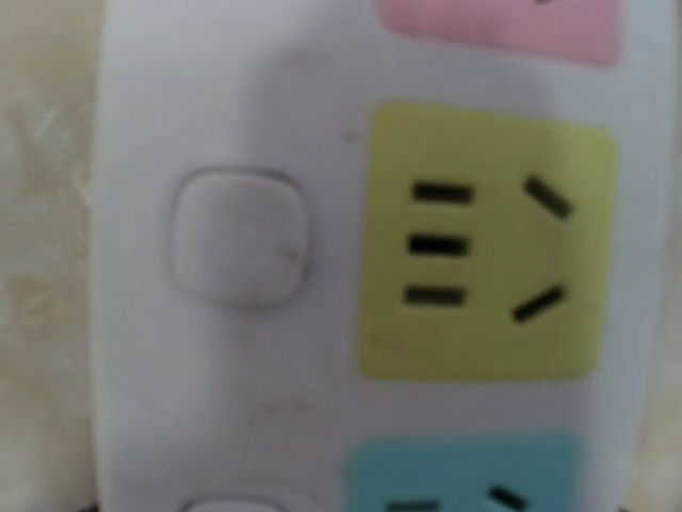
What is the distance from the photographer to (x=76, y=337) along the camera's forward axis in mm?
88

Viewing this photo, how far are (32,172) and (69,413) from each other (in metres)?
0.043

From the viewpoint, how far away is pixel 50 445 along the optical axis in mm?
90

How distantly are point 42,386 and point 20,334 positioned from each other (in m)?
0.010

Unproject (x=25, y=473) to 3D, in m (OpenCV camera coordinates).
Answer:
(-0.058, 0.041, 0.090)

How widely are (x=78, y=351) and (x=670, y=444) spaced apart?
0.125m

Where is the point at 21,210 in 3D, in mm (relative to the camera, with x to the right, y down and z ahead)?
(-53, -8, 84)

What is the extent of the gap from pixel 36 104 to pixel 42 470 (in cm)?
6.6

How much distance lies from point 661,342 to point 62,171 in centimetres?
12.1

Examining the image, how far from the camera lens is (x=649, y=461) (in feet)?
0.352

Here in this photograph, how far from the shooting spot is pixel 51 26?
0.267ft

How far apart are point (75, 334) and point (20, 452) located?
0.087 ft

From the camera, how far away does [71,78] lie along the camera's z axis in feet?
0.272

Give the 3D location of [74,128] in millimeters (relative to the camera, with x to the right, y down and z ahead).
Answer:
(-44, -21, 84)

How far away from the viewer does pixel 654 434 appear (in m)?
0.106

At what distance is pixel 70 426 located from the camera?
90 millimetres

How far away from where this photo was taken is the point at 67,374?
89 mm

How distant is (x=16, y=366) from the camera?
0.087 metres
